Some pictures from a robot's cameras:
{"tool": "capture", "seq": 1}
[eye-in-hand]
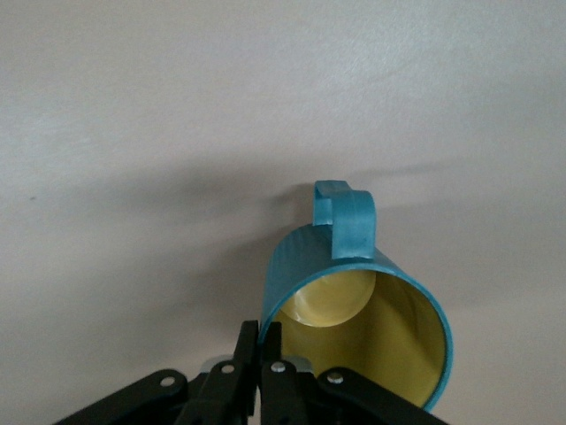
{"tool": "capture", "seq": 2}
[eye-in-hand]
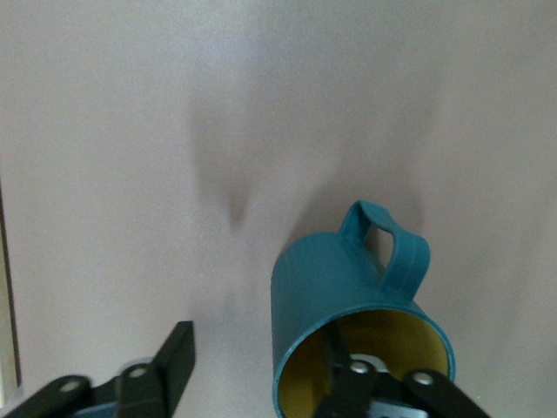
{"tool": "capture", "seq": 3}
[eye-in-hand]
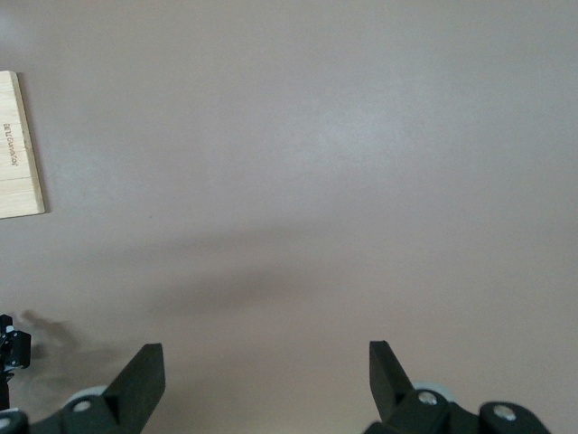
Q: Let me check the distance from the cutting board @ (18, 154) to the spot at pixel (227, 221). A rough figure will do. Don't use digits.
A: Three hundred sixty-seven millimetres
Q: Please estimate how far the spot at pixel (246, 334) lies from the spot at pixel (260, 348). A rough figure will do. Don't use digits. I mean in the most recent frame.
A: Thirty-eight millimetres
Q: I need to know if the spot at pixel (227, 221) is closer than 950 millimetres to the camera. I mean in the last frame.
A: Yes
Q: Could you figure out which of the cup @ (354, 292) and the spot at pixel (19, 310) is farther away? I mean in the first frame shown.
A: The spot at pixel (19, 310)
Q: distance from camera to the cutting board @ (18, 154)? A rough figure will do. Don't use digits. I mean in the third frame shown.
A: Five hundred eighty-two millimetres
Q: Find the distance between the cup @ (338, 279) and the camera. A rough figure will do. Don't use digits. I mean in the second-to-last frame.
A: One hundred fifty-four millimetres
